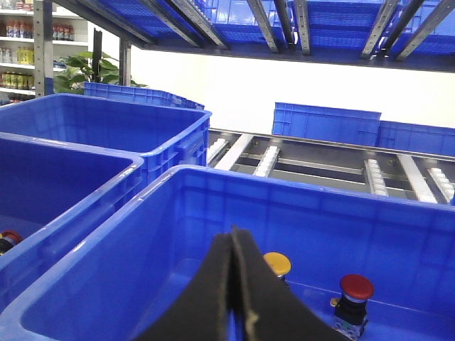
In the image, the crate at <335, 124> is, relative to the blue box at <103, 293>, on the right.
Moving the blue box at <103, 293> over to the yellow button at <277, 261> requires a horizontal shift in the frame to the right.
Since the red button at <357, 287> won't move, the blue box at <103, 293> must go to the right in the image to meet it.
